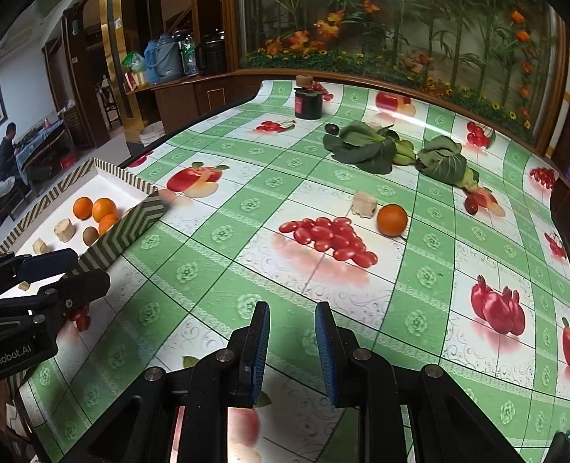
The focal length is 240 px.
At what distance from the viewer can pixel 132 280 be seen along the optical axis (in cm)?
19.2

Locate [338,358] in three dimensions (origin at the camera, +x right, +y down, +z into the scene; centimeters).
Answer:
(1.8, 4.3, 7.2)

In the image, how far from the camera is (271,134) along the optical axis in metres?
0.40

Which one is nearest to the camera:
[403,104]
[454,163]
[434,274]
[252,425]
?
[252,425]

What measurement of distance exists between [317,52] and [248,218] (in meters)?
1.22

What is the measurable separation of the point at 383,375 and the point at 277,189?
0.795ft

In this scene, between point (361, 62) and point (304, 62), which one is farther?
point (304, 62)

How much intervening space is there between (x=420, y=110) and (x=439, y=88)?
78.0 centimetres

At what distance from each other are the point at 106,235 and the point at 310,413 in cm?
23.5

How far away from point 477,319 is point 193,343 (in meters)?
0.25

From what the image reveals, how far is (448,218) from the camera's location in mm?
244

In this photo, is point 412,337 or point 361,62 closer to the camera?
point 412,337

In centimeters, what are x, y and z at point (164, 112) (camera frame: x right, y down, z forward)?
(-85.5, -87.0, 139.8)

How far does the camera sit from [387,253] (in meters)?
0.21

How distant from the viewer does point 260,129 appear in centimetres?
41.4

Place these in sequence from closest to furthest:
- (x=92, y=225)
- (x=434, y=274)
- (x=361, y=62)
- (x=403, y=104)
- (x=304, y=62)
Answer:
(x=434, y=274)
(x=92, y=225)
(x=403, y=104)
(x=361, y=62)
(x=304, y=62)

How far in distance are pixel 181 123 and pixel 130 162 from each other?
4.340 feet

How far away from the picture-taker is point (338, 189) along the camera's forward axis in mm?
278

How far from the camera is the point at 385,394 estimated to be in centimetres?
5.1

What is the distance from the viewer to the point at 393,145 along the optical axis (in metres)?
0.30

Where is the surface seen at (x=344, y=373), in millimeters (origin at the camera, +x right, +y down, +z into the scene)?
(20, 46, 66)

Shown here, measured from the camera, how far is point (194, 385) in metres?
0.06

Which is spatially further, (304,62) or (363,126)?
(304,62)
